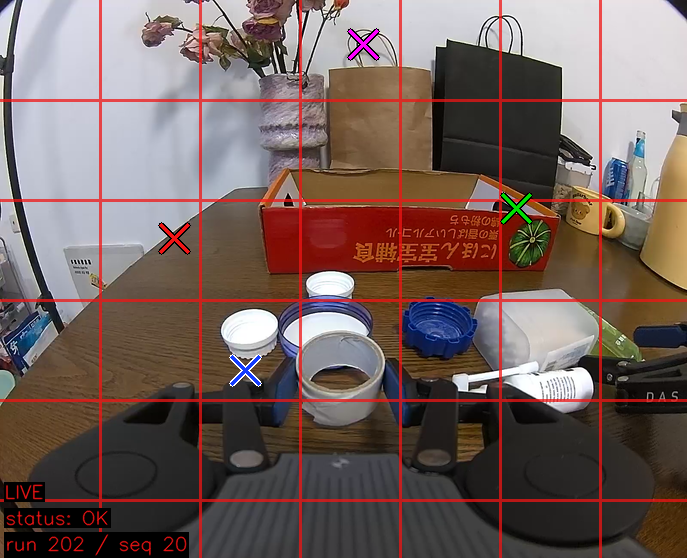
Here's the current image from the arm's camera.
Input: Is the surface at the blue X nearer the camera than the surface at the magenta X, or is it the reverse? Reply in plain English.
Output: Looking at the surface at the blue X and the surface at the magenta X, what sits nearer the lens is the surface at the blue X.
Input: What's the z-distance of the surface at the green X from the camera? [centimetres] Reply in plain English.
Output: Judging by eye, the surface at the green X is 38.7 cm from the camera.
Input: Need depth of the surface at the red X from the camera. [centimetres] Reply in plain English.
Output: The range from the camera to the surface at the red X is 41.6 cm.
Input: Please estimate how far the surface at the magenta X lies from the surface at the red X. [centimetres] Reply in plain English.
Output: distance from the surface at the magenta X to the surface at the red X is roughly 54.0 cm
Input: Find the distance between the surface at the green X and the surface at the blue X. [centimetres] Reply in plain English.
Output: The direct distance between the surface at the green X and the surface at the blue X works out to 39.2 cm.
